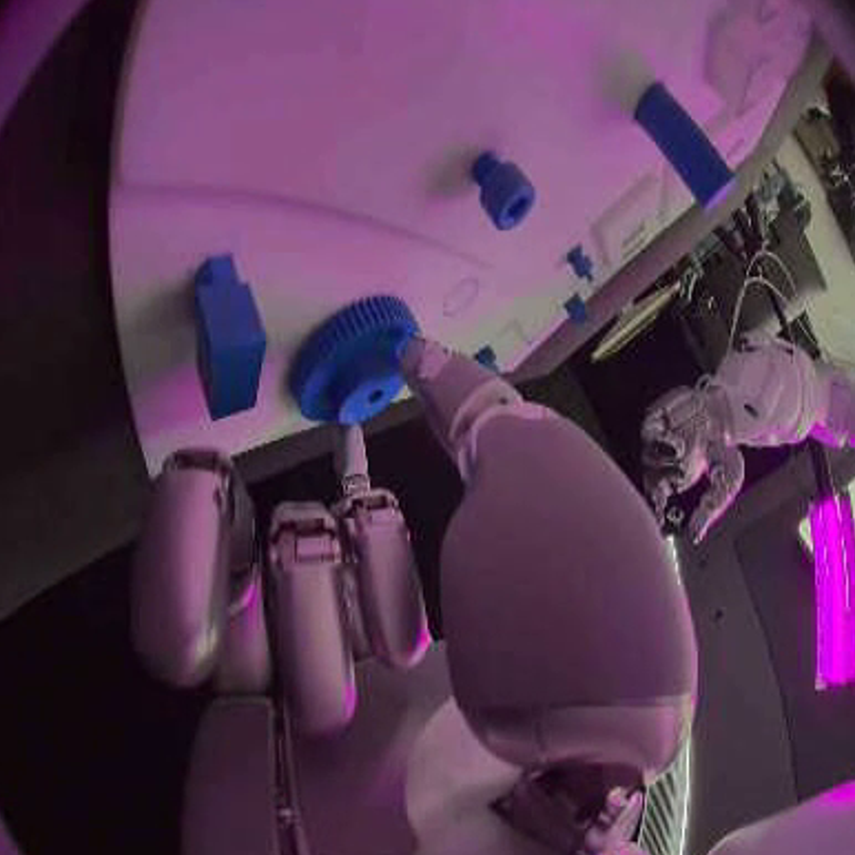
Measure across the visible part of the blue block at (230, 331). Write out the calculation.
Real span ≈ 3.3 cm
Opposite edges: (224, 255), (237, 412)
Span in the image = √((237 − 224)² + (412 − 255)²) = 158 px
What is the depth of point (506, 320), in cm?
21.8
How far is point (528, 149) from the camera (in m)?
0.077
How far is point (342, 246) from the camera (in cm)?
7.9
